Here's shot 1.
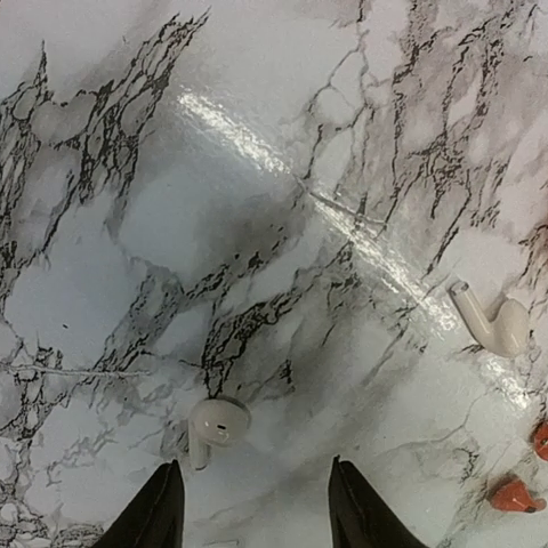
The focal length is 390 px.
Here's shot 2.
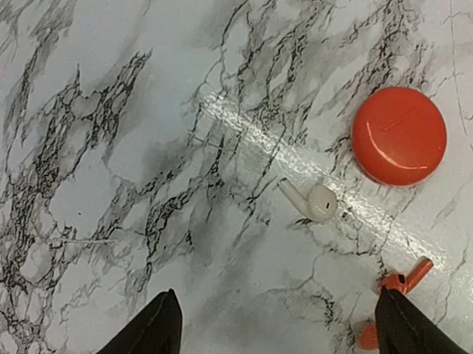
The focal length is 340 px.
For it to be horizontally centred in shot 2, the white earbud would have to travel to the left.
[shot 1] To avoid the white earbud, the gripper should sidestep left.
